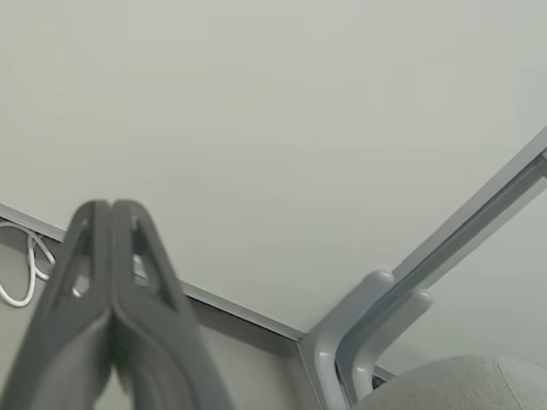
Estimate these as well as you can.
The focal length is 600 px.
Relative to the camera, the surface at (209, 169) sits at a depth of 78.4 centimeters.
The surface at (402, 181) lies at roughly 85.6 centimeters from the camera.
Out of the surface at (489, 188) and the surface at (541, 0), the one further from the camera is the surface at (489, 188).
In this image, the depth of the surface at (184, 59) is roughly 69.0 centimeters.
